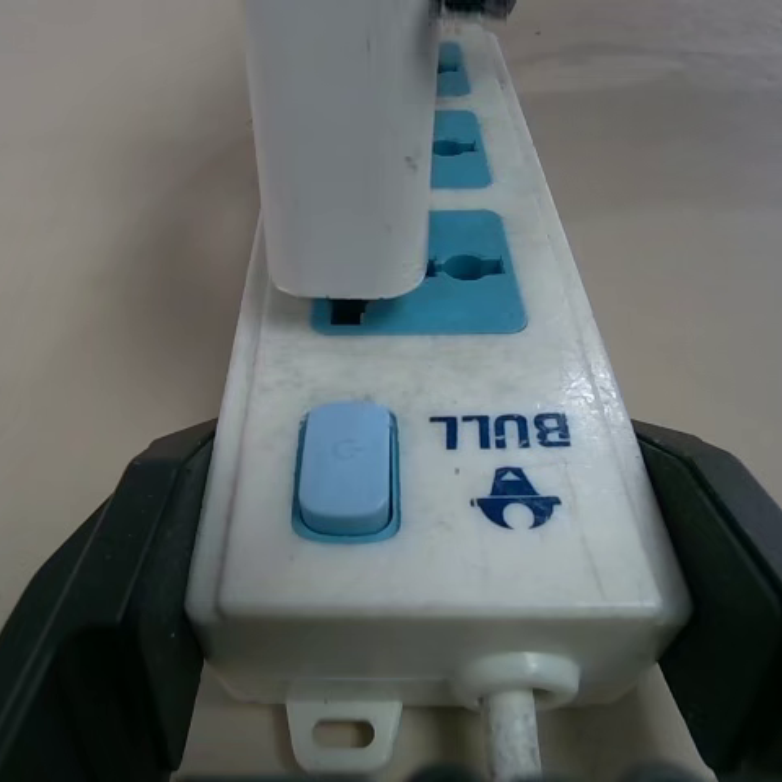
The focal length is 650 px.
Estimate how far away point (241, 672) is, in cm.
8.0
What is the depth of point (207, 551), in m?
0.074
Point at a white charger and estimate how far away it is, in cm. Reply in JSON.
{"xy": [338, 149], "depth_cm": 7.4}
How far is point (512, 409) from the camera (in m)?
0.087
